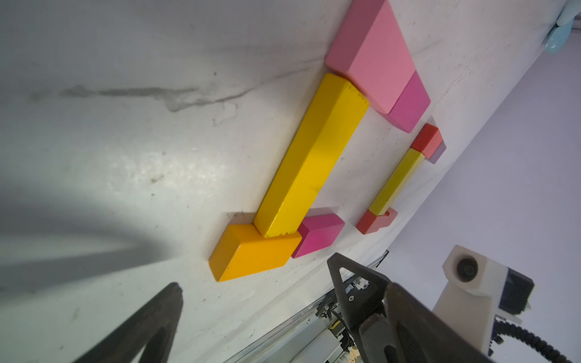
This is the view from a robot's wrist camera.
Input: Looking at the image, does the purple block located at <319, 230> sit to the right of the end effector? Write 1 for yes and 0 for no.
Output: 1
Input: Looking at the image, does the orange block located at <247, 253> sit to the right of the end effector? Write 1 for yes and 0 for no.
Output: 0
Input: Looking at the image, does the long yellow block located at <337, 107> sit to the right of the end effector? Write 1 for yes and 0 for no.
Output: 1
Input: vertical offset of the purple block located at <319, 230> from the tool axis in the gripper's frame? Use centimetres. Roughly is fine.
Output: Shift 2 centimetres down.
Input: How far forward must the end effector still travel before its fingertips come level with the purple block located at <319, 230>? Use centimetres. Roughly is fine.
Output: Roughly 7 centimetres.
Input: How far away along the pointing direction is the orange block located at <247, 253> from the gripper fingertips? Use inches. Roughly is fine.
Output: Roughly 1 inch.
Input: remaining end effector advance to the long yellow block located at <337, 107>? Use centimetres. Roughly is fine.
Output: Roughly 4 centimetres.
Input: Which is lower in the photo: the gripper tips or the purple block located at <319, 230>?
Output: The gripper tips are lower in the photo.
